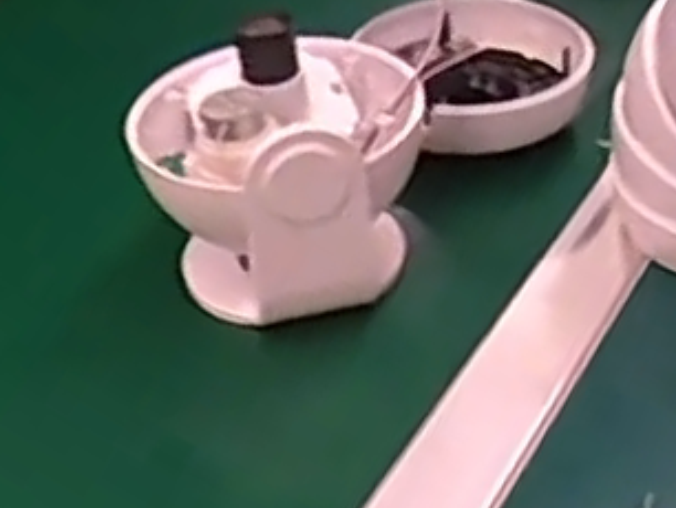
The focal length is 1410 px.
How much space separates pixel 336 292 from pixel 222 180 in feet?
0.215

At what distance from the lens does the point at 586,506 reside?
22.29 inches

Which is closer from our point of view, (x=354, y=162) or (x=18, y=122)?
(x=354, y=162)

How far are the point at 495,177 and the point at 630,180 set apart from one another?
95 millimetres

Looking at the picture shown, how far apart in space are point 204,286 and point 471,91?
0.643ft

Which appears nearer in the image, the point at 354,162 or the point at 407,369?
the point at 354,162

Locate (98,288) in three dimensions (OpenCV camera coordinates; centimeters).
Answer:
(-15.4, 2.1, 92.8)

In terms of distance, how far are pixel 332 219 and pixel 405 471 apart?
102mm

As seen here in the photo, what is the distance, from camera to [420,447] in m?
0.497

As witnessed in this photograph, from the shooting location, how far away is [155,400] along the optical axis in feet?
3.103

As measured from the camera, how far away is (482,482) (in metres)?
0.495

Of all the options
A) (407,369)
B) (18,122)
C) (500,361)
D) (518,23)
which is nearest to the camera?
(500,361)

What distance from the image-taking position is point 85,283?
924 mm

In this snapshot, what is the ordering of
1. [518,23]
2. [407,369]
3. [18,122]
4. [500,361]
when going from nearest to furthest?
[500,361] < [407,369] < [518,23] < [18,122]

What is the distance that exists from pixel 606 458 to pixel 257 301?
0.155 meters

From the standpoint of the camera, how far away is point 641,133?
560 mm

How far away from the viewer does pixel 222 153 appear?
0.529 meters

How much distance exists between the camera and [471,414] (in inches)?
19.93

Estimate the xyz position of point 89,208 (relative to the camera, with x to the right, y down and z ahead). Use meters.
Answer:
(-0.158, -0.030, 0.918)

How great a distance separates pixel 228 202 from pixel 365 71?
0.105 m

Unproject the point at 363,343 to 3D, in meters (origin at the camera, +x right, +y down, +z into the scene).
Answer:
(0.011, 0.038, 0.604)

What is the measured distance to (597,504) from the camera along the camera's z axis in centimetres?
56.4

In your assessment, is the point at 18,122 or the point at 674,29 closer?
the point at 674,29
